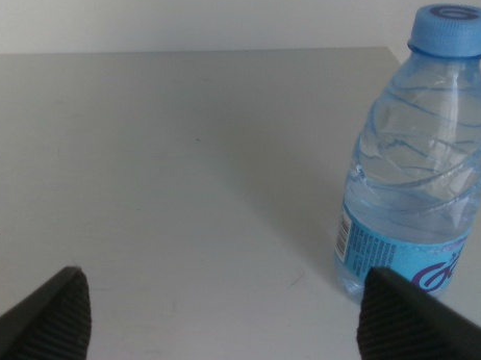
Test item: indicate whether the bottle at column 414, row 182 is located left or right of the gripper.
Looks like right.
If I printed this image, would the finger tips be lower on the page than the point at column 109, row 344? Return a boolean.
False.
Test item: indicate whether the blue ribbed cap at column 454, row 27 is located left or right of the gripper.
Looks like right.
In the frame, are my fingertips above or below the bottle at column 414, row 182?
The fingertips appear below the bottle at column 414, row 182 in the frame.
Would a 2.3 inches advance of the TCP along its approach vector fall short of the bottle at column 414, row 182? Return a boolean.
true
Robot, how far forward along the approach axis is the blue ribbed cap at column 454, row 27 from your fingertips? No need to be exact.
The blue ribbed cap at column 454, row 27 is 10 centimetres ahead.
